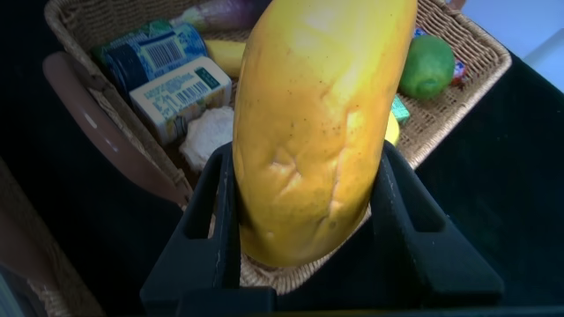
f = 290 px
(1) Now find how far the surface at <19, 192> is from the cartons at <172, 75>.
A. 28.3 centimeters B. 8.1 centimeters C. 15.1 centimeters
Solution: C. 15.1 centimeters
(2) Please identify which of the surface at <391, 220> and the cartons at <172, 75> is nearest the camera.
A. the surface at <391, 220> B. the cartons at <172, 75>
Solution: A. the surface at <391, 220>
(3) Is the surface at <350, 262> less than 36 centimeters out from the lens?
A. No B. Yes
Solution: B. Yes
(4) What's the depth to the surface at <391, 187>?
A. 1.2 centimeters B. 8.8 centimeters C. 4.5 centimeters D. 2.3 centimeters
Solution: B. 8.8 centimeters
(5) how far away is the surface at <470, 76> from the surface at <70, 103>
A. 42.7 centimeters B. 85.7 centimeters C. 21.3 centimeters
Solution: A. 42.7 centimeters
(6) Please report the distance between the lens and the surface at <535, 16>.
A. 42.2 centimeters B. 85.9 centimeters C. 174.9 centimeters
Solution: A. 42.2 centimeters
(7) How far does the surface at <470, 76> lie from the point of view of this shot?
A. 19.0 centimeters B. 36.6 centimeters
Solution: B. 36.6 centimeters
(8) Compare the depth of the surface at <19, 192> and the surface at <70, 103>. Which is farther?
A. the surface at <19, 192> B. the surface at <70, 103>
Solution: A. the surface at <19, 192>
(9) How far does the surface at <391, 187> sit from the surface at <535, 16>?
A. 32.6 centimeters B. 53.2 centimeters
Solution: B. 53.2 centimeters
